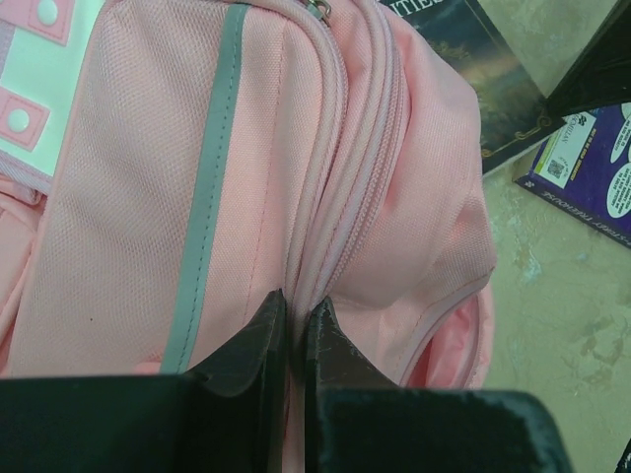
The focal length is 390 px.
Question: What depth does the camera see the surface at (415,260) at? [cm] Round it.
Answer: 14

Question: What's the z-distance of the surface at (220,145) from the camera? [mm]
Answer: 142

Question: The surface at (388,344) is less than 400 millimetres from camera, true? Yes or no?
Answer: yes

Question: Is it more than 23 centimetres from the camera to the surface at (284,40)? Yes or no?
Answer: no

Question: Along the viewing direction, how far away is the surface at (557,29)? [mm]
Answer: 343

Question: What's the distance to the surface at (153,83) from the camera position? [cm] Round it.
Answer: 15

